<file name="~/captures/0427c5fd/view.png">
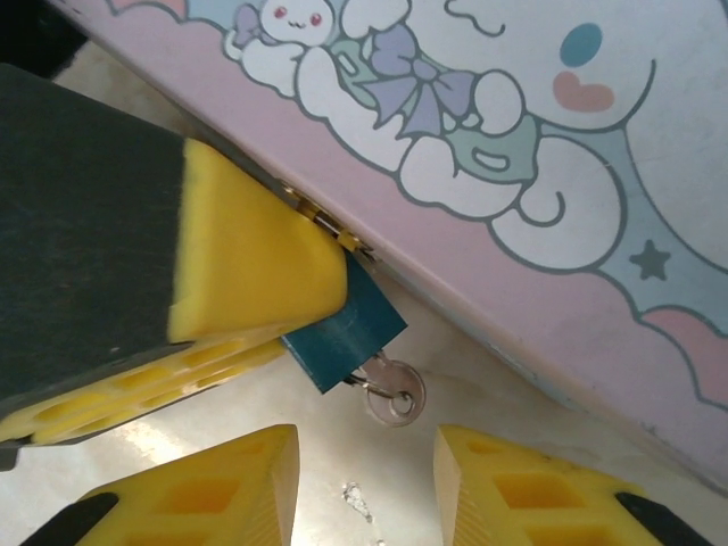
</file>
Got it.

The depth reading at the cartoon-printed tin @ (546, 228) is 2.7 in.
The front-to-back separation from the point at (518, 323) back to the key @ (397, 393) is 2.9 in.
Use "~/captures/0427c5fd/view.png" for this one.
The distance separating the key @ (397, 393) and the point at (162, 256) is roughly 3.7 in.
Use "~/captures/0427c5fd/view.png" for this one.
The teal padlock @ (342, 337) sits 3.7 in from the camera.
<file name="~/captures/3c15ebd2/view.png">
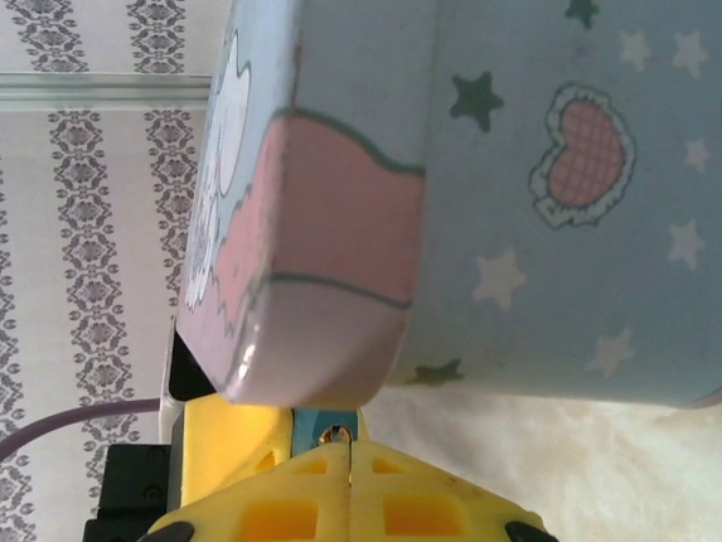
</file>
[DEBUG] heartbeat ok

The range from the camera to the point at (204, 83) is 31.0 in.
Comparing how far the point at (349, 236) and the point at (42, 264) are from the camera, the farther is the point at (42, 264).
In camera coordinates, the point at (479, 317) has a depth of 2.7 in.
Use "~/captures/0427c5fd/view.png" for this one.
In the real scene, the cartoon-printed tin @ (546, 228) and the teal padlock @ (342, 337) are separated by 1.8 in, point to point.
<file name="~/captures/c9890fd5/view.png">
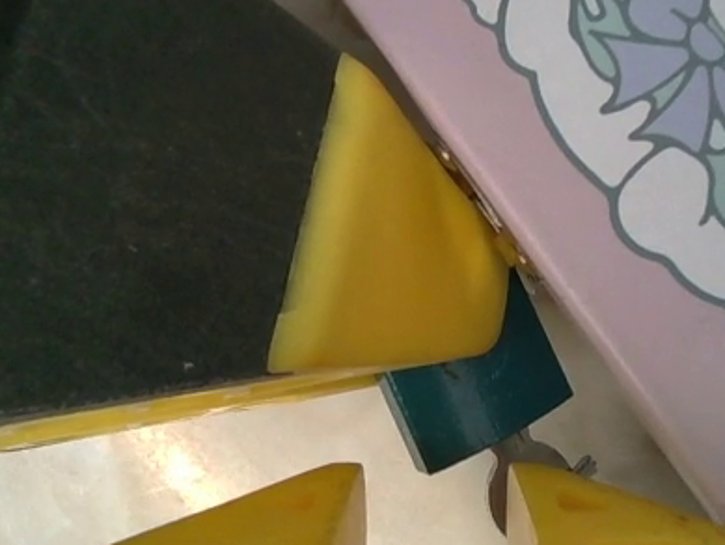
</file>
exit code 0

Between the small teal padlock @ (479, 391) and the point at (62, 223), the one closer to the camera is the point at (62, 223).
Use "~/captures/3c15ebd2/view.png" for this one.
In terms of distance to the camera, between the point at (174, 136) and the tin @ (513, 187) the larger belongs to the point at (174, 136).
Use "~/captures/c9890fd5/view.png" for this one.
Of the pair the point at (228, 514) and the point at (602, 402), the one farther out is the point at (602, 402).
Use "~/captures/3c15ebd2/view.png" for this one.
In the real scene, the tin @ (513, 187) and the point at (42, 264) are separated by 30.0 in, point to point.
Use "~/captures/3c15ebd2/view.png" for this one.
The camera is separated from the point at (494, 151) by 2.7 in.
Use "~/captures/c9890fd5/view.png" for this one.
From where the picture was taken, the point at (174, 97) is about 2.7 in away.
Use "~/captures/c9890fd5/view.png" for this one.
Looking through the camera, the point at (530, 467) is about 3.5 in away.
